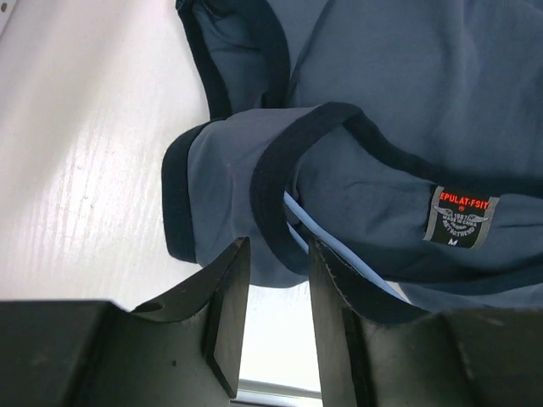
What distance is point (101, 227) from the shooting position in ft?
0.71

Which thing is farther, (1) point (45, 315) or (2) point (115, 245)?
(2) point (115, 245)

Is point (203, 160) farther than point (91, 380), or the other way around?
point (203, 160)

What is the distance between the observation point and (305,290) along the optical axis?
0.790 ft

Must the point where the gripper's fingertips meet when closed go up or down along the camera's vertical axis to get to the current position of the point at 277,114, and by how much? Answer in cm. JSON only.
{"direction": "up", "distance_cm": 6.4}

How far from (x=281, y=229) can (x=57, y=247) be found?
154mm

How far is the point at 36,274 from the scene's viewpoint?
8.33 inches

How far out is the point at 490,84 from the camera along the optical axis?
20.1cm

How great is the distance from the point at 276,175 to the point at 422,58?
125mm

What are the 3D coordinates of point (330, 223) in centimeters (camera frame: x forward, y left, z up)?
(21.8, -3.6, -1.3)

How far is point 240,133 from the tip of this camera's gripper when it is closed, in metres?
0.06

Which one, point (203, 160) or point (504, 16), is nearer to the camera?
point (203, 160)

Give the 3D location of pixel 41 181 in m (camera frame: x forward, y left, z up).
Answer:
(0.207, 0.148, 0.014)

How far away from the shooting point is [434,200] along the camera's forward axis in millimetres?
219

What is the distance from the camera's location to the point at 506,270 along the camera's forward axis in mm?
224

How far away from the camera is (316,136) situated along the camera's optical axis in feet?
0.52

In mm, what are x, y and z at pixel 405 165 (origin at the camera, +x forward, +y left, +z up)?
(218, -85, 25)

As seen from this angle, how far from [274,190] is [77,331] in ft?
0.41

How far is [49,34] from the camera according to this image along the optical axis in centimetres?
20.0

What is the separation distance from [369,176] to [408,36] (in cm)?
8.7

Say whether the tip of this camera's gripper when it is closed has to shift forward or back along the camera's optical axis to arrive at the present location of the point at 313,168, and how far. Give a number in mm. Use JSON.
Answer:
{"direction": "forward", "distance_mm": 64}

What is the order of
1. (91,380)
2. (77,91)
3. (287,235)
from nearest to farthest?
(91,380), (287,235), (77,91)

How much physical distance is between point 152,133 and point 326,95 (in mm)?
114

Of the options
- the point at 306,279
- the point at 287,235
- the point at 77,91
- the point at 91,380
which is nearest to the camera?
the point at 91,380

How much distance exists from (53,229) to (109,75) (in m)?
0.10

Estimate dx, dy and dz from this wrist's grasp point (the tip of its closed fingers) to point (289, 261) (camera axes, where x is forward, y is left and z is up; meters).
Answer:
(0.019, -0.006, -0.010)

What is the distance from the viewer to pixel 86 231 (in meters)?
0.21
